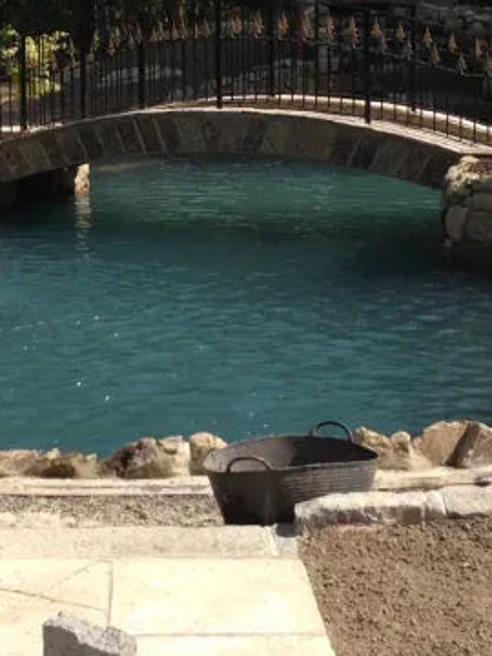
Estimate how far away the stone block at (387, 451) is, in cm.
557.4
